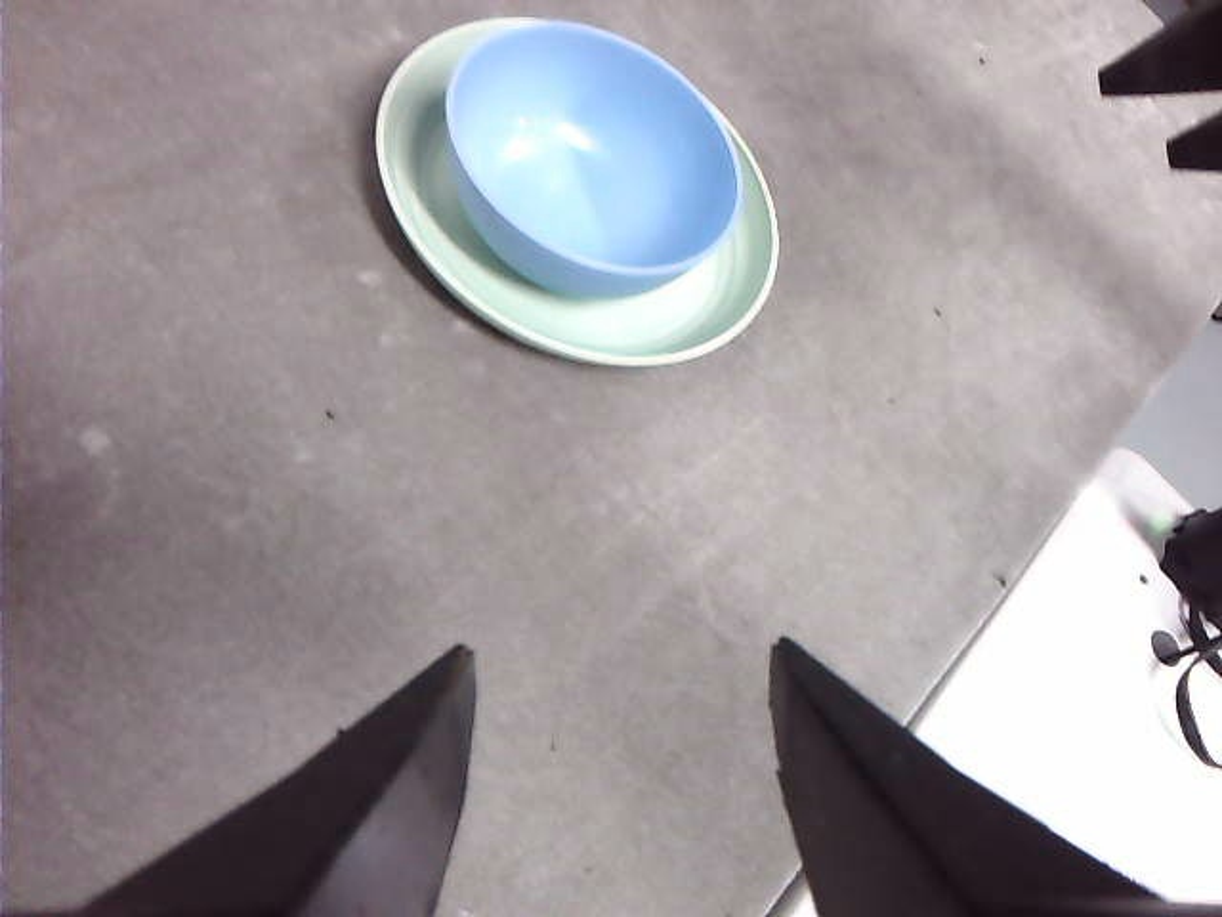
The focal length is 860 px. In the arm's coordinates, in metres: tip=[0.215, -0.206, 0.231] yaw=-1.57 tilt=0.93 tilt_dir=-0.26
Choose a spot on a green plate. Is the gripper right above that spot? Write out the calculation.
Green plate: pixel (690, 316)
Spot straight below the gripper: (431, 844)
Error right in the image ≈ 0.101 m
Error up in the image ≈ 0.247 m
Image right, in the arm's axes = (cos(yaw), sin(yaw)) = (cos(-1.57), sin(-1.57)) = (0.001, -1.000)
Image up, in the arm's axes = (-sin(yaw), cos(yaw)) = (1.000, 0.001)
Move = error right × image right + error up × image up = 0.101 × (0.001, -1.000) + 0.247 × (1.000, 0.001) = (0.247, -0.101) m
Goal = tip + move = (0.215, -0.206) + (0.247, -0.101) = (0.462, -0.307) m
Length of the move = √(0.247² + (-0.101)²) = 0.267 m
Lined up (within 0.02 m)? 0.267 ≥ 0.02, so no
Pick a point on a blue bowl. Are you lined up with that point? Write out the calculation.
Blue bowl: pixel (596, 167)
Spot straight below the gripper: (431, 844)
Error right in the image ≈ 0.047 m
Error up in the image ≈ 0.325 m
Image right, in the arm's axes = (cos(yaw), sin(yaw)) = (cos(-1.57), sin(-1.57)) = (0.001, -1.000)
Image up, in the arm's axes = (-sin(yaw), cos(yaw)) = (1.000, 0.001)
Move = error right × image right + error up × image up = 0.047 × (0.001, -1.000) + 0.325 × (1.000, 0.001) = (0.325, -0.047) m
Goal = tip + move = (0.215, -0.206) + (0.325, -0.047) = (0.540, -0.253) m
Length of the move = √(0.325² + (-0.047)²) = 0.328 m
Lined up (within 0.02 m)? 0.328 ≥ 0.02, so no
